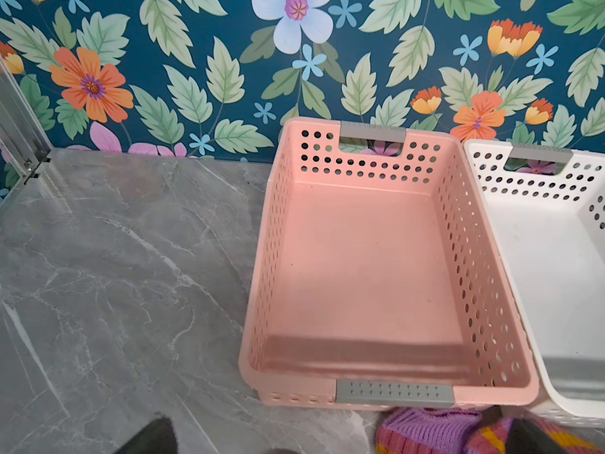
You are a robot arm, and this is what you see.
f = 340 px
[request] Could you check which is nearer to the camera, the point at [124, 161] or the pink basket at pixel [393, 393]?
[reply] pink basket at pixel [393, 393]
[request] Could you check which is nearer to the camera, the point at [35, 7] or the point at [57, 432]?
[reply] point at [57, 432]
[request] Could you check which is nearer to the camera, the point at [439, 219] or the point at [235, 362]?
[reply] point at [235, 362]
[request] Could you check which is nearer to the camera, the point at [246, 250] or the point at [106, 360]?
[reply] point at [106, 360]
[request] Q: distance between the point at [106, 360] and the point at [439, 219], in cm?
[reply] 37.5
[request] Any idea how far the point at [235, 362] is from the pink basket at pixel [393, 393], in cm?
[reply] 15.4
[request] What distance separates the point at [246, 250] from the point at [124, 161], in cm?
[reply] 21.1
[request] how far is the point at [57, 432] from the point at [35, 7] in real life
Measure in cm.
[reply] 39.2
